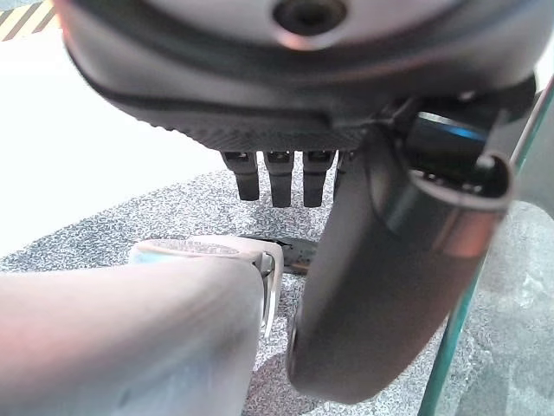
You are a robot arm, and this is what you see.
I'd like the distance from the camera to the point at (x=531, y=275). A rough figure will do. Approximately 53 cm.
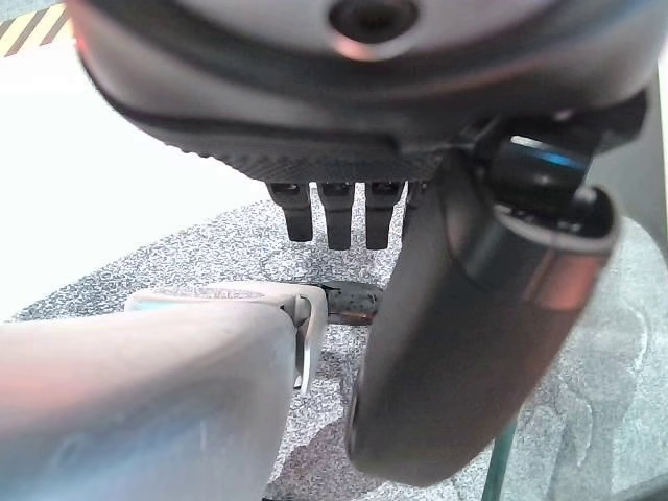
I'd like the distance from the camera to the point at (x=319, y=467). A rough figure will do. Approximately 45 cm.
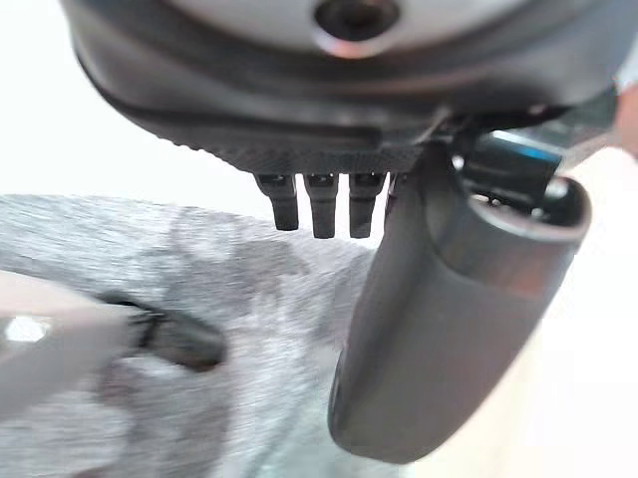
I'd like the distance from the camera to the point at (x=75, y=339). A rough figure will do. Approximately 23 cm.
